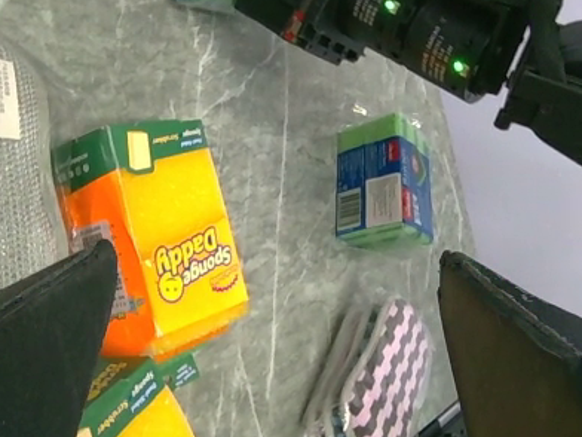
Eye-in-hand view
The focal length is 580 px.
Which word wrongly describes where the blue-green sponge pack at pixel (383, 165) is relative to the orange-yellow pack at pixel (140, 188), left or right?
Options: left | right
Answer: left
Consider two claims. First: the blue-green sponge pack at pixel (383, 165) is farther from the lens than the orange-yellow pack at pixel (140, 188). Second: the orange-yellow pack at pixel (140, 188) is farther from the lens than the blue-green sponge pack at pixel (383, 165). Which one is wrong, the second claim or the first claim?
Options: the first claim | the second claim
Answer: the second claim
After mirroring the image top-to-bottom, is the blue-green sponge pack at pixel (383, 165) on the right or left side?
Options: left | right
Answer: right
